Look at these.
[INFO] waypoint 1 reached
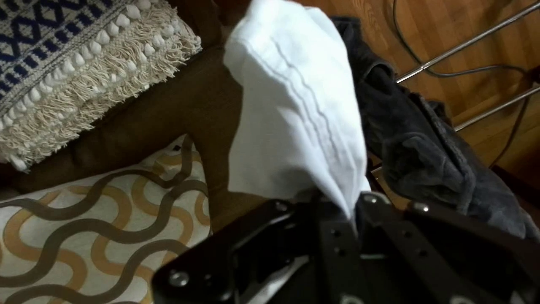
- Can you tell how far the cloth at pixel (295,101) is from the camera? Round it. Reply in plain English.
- The range from the camera to the cloth at pixel (295,101) is 12 cm.
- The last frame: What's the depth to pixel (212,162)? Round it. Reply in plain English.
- The camera sees pixel (212,162) at a depth of 67 cm.
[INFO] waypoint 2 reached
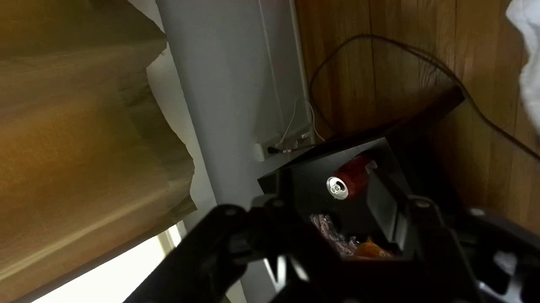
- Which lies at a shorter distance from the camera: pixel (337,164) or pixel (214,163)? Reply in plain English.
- Depth-wise, of pixel (337,164) and pixel (214,163), the nearer is pixel (337,164).
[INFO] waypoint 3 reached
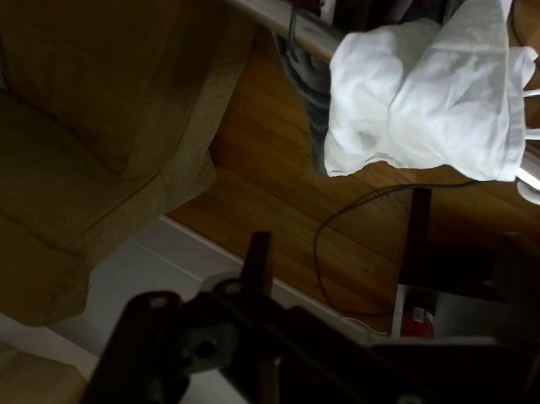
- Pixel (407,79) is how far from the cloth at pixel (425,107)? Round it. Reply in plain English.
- Measured point to point, the cloth at pixel (425,107) and pixel (407,79) are 3 cm apart.
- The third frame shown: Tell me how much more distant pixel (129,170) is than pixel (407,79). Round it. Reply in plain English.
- With pixel (407,79) set to zero depth, pixel (129,170) sits at 59 cm.
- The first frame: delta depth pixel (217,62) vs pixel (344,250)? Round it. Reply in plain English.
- Seen from the camera, pixel (217,62) lies further off than pixel (344,250) by about 49 cm.
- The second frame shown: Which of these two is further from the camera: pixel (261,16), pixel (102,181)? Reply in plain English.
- Comparing pixel (102,181) and pixel (261,16), the more distant object is pixel (261,16).
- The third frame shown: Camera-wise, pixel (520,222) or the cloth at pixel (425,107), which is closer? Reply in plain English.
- In the depth comparison of pixel (520,222) and the cloth at pixel (425,107), the closer one is the cloth at pixel (425,107).
